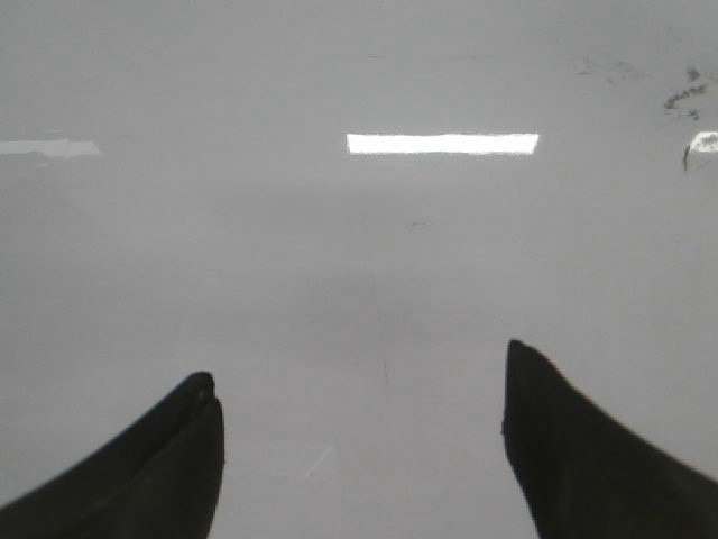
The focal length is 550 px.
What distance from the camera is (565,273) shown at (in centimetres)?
32.3

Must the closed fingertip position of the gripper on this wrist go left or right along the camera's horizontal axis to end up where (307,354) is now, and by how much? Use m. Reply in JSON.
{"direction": "left", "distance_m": 0.032}

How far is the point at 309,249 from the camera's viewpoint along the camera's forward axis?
338mm

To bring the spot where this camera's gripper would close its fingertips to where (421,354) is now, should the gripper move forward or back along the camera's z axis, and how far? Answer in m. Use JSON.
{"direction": "forward", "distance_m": 0.210}

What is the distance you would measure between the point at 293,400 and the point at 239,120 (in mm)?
173

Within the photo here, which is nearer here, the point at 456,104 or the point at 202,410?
the point at 202,410

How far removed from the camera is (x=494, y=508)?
0.315m

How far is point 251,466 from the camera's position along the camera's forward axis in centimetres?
33.5

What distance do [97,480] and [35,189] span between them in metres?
0.336

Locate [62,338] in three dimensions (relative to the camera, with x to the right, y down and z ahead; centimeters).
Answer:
(-18.4, 5.2, 35.0)

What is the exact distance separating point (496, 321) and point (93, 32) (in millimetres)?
301

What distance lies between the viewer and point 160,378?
0.341 m

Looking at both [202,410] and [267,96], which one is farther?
[267,96]

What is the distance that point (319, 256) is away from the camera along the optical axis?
33.8 centimetres

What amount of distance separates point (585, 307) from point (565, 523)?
252 mm

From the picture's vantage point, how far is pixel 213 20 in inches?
13.25

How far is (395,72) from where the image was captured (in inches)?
12.96

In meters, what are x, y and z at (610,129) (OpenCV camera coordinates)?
(0.148, -0.073, 0.322)

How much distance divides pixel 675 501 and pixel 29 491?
37.4 centimetres

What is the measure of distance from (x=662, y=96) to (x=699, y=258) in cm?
9.6

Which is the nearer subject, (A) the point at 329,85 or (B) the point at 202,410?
(B) the point at 202,410

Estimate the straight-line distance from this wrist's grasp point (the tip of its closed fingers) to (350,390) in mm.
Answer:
219

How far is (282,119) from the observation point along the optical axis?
1.098 feet

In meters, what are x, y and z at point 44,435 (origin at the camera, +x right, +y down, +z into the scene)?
(-0.191, 0.110, 0.343)

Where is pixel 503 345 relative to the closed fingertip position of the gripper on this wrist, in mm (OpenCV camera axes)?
(83, 20, 206)
